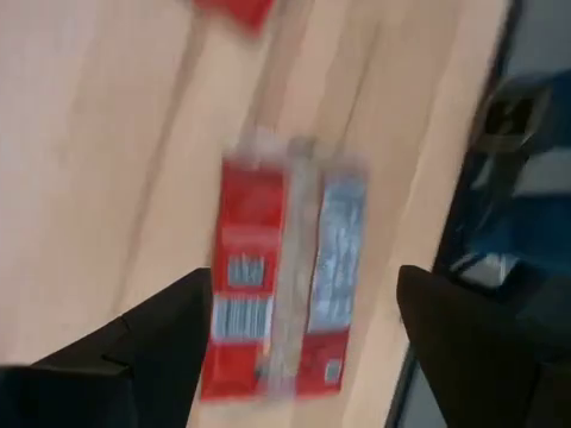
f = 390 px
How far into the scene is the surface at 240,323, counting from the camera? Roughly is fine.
24 centimeters.

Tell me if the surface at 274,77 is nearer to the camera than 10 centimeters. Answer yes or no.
no

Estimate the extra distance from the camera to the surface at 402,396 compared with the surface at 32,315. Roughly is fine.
Looks like 11 centimeters.

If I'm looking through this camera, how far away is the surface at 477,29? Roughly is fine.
Estimated at 31 centimeters.

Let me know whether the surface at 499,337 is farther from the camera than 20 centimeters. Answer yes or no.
no

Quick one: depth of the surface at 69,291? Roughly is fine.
Looks like 21 centimeters.

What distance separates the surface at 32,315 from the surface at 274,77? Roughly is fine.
Just about 20 centimeters.

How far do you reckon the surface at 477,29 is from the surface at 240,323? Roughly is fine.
approx 29 centimeters

